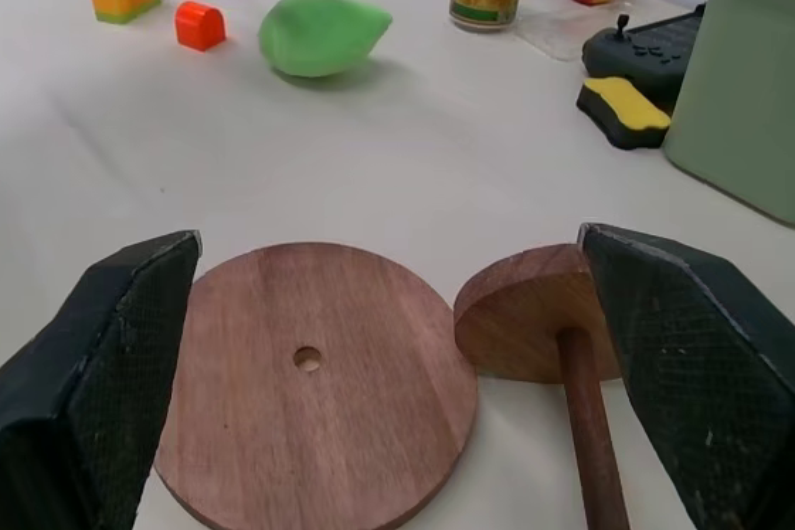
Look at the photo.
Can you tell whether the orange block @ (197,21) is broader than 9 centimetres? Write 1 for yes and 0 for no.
0
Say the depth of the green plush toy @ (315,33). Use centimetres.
41.7 centimetres
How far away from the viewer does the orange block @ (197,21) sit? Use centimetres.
48.0 centimetres
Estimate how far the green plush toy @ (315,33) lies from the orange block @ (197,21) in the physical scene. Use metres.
0.125 metres
